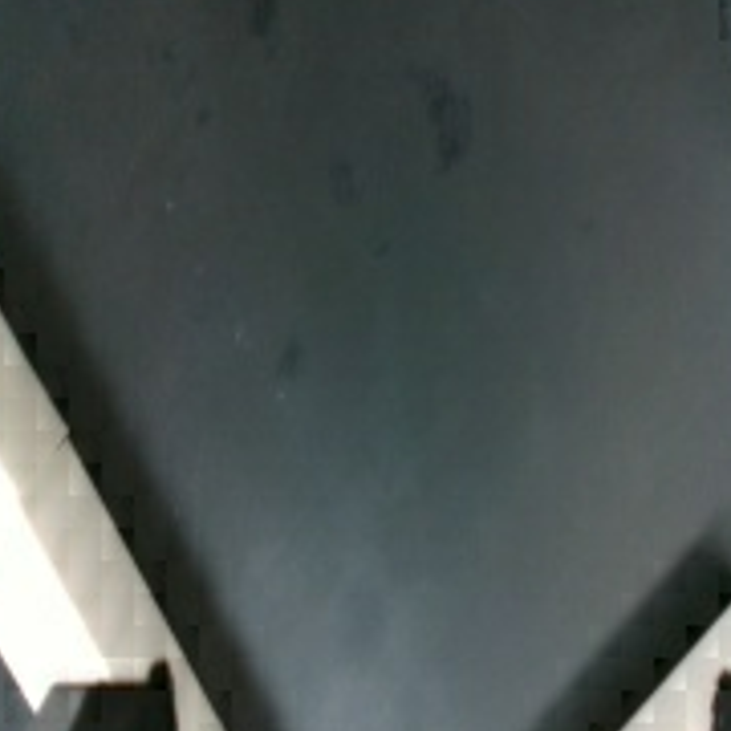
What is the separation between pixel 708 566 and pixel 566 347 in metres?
0.064

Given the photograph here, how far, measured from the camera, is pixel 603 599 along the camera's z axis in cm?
20.4

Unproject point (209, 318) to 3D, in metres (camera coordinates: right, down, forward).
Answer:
(-0.046, -0.008, 0.193)

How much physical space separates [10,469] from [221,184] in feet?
0.227

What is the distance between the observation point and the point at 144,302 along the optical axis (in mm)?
193

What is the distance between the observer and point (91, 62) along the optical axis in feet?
0.601

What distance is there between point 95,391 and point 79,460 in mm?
13

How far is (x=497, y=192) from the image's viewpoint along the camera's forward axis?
18.6 centimetres

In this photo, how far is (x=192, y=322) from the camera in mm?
193

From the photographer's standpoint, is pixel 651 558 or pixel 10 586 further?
pixel 651 558

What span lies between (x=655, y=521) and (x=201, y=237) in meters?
0.149

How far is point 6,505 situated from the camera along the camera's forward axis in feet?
0.559

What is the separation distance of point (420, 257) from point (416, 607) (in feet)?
0.210

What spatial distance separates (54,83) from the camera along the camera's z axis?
18.4 centimetres

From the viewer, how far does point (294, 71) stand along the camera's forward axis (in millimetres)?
182

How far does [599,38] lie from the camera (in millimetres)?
179

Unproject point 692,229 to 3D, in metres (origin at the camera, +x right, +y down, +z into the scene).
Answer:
(0.097, -0.023, 0.186)

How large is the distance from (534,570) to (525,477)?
0.060 feet

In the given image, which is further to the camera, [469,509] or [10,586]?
[469,509]

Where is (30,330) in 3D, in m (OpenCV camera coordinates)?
(-0.098, -0.006, 0.194)
